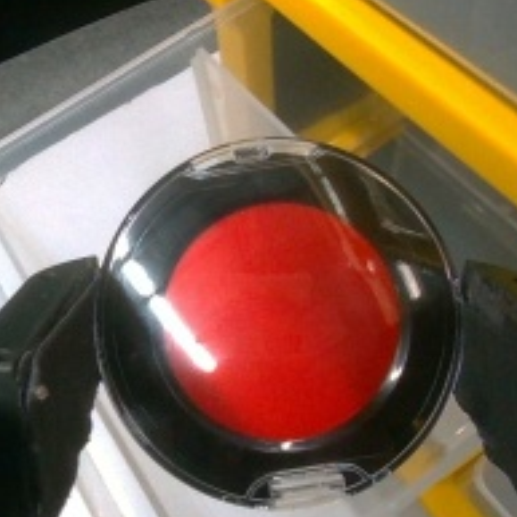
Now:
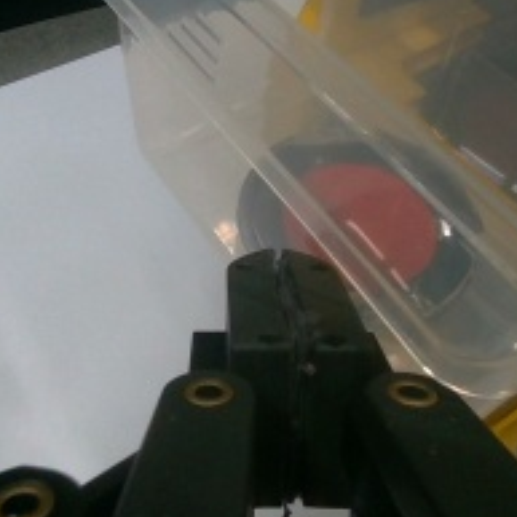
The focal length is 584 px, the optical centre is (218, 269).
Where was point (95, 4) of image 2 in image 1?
[111, 9]
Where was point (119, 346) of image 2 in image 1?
hidden
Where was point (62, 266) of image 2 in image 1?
hidden
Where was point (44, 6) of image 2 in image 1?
[62, 20]
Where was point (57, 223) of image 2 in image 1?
hidden
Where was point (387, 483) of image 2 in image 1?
on the gripper
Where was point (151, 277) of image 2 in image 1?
hidden
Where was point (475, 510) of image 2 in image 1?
on the gripper
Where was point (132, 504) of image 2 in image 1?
on the gripper
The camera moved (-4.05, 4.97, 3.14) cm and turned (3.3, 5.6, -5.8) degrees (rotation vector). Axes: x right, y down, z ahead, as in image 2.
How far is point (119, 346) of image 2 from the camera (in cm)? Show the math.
In image 1: hidden, so can't triangulate
Depth by eye ≈ 26.9 cm
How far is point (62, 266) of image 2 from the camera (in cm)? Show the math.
In image 1: hidden, so can't triangulate
Depth by eye ≈ 29.2 cm
